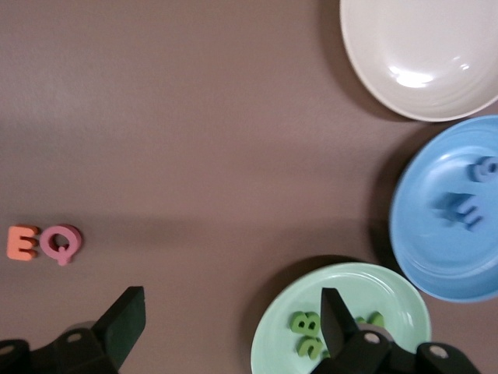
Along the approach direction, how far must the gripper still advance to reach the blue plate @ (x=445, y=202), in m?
0.165 metres along the approach axis.

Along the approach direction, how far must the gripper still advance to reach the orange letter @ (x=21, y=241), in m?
0.110 metres along the approach axis.

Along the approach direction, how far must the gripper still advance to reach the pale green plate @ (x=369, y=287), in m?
0.163 metres along the approach axis.

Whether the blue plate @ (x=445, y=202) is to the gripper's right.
yep

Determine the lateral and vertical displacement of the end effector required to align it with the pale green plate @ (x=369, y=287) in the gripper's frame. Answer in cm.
The sideways and vertical offset from the gripper's axis to the pale green plate @ (x=369, y=287) is 14.0 centimetres to the right and 6.0 centimetres down.

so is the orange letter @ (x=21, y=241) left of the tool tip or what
yep

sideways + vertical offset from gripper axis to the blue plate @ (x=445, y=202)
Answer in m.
The sideways and vertical offset from the gripper's axis to the blue plate @ (x=445, y=202) is 0.221 metres to the right and 0.034 metres up.

